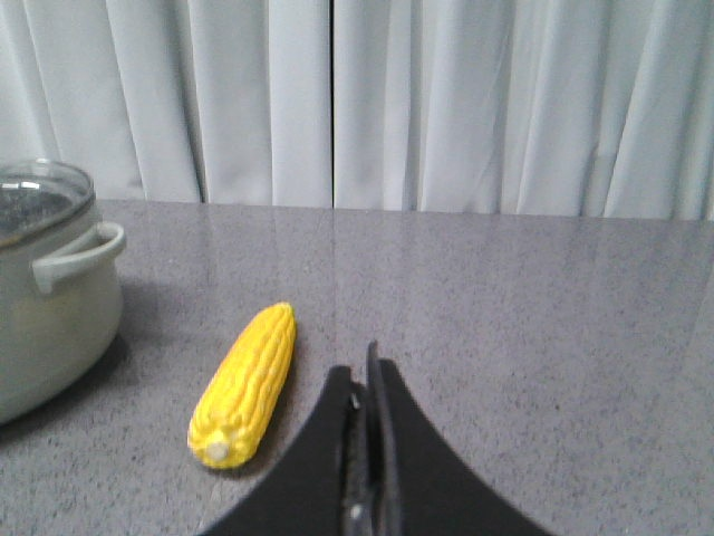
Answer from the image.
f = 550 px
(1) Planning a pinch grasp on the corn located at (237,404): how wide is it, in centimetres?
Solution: about 4.5 centimetres
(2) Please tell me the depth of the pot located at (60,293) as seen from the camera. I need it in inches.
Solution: about 15.0 inches
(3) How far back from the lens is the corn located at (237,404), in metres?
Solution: about 0.348 metres
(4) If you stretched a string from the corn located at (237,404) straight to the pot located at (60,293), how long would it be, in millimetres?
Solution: about 149 millimetres
